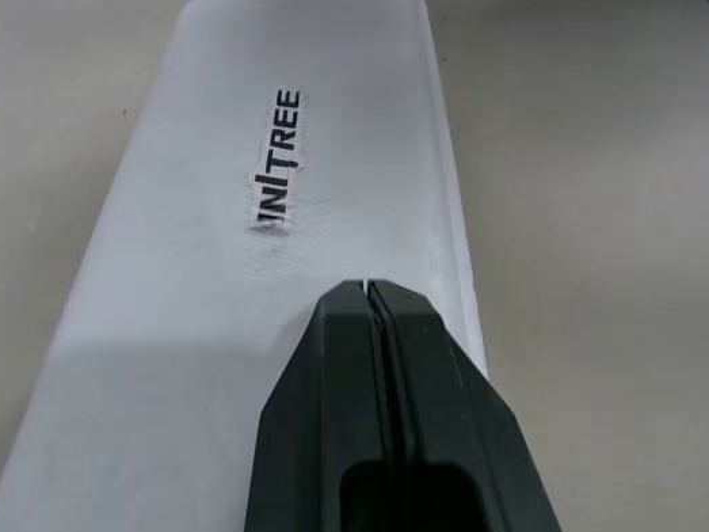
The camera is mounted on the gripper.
Need to know the nearer one: pixel (450, 367) or pixel (300, 50).
pixel (450, 367)
Give the 3D distance separating pixel (317, 120) and pixel (155, 426).
about 7.4 centimetres
Pixel (300, 50) to pixel (490, 409), how far?
about 10.5 centimetres
does pixel (317, 120) sit closer to the lens than pixel (490, 409) does
Answer yes or no.
no
What is the distance between pixel (450, 367) and pixel (137, 273), measured point to point?
about 6.5 centimetres
